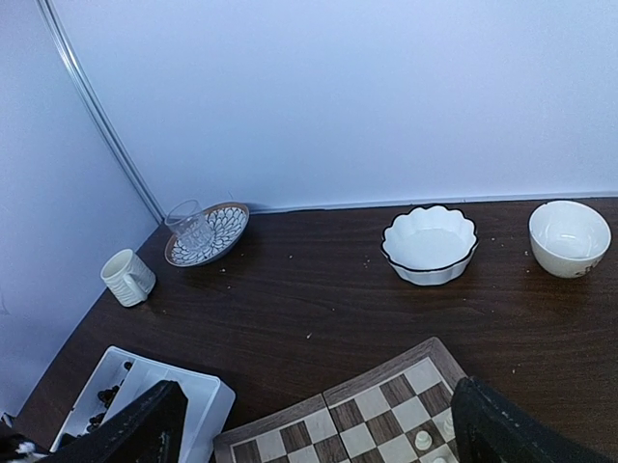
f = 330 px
is the gripper right of the white two-compartment tray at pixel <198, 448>
Yes.
what is distance of the board at pixel <368, 420> to the camera
(Unit: cm) Digits only.
29
How far is the white bowl at pixel <430, 243> laterally from where the fingertips are in cm?
right by 17
Based on the hand-eye camera, up or down to aim at the white two-compartment tray?
down
In the direction the gripper is pointing, how far off is the white two-compartment tray in cm? Digits only.
11
Determine if the end effector, advanced 20 centimeters along its pointing direction, would still be short of the white bowl at pixel <430, 243>.
Yes.
Which way is the board at pixel <368, 420>, left or right of the gripper jaws?
right
